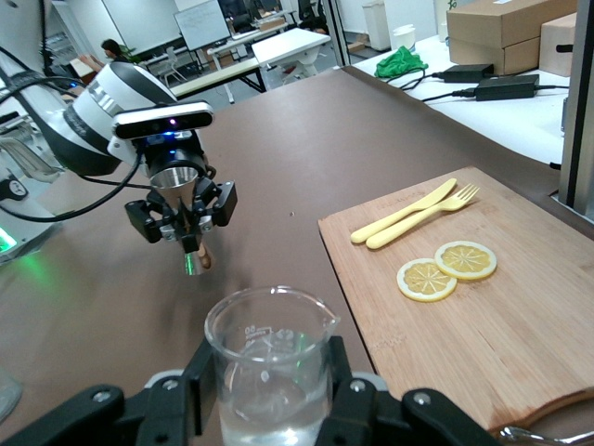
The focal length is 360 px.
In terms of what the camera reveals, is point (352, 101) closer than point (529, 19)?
No

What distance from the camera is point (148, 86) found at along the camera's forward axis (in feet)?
1.33

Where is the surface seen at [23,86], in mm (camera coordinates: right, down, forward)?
(-303, -152, 392)

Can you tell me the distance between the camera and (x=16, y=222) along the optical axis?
2.705ft

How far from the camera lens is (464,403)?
10.07 inches

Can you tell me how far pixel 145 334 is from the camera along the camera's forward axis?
1.491 feet

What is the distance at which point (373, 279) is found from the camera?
38.5 cm

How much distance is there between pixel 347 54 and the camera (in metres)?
1.37

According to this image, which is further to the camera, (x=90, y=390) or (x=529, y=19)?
(x=529, y=19)

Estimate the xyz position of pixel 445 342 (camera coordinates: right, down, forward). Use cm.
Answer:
(12.2, 9.9, 30.0)

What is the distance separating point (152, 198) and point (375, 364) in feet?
0.90

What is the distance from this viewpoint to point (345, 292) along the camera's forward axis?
38.3 cm

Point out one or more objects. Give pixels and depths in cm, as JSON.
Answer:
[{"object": "cup", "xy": [270, 373], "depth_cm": 13.2}]

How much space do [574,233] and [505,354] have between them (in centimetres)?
16.4

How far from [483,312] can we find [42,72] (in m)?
0.61

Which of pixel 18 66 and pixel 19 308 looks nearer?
pixel 18 66

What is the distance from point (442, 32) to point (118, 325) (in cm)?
130.4

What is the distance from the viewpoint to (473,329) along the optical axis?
0.988 feet
